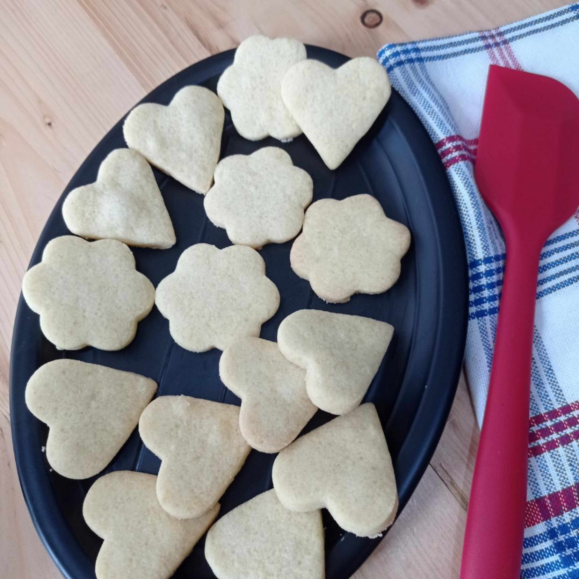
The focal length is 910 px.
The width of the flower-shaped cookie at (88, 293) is 6.1 cm.
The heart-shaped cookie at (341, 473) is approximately 5.5 cm in width.
